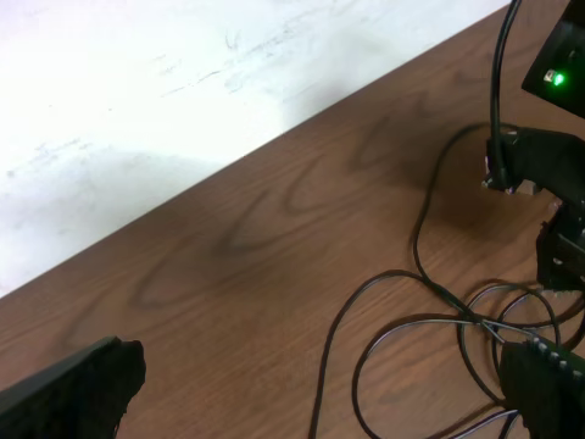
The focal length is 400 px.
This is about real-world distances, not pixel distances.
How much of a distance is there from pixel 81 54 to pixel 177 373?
12.14 inches

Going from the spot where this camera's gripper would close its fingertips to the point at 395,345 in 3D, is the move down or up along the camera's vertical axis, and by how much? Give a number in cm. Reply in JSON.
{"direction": "down", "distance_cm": 9.6}

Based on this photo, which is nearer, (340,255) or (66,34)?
(66,34)

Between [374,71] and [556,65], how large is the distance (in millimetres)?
427

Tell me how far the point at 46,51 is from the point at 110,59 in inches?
1.86

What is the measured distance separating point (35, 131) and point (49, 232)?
131mm

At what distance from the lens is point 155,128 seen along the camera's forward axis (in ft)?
1.432

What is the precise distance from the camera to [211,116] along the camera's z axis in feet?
1.533

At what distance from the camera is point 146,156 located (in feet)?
1.492

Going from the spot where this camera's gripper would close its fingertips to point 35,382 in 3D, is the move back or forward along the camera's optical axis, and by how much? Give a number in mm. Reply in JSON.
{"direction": "back", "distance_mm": 26}

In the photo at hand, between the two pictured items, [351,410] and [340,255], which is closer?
[351,410]

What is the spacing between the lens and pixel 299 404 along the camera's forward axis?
38.3cm

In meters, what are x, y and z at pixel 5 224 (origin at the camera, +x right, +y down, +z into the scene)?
(-0.285, 0.006, 0.416)

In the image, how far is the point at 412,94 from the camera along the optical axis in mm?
573

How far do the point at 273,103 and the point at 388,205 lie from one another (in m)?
0.195

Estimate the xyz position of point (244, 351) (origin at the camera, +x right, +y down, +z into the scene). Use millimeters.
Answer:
(-49, 137, 415)

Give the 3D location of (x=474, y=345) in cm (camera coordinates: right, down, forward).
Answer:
(18.7, 12.9, 38.9)

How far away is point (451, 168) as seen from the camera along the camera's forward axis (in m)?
0.500

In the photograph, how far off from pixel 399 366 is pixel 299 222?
0.199 metres

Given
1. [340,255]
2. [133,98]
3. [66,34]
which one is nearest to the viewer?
[66,34]

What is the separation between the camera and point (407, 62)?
0.608 m

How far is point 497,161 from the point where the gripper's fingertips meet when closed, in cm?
24.4

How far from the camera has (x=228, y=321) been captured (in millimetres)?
433

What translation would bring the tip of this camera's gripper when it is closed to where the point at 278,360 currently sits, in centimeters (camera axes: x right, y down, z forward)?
(-2.0, 11.0, 31.1)

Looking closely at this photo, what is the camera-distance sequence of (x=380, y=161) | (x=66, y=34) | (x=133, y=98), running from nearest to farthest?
(x=66, y=34)
(x=133, y=98)
(x=380, y=161)

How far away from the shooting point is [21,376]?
0.429 metres

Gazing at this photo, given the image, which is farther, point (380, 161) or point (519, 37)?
point (519, 37)
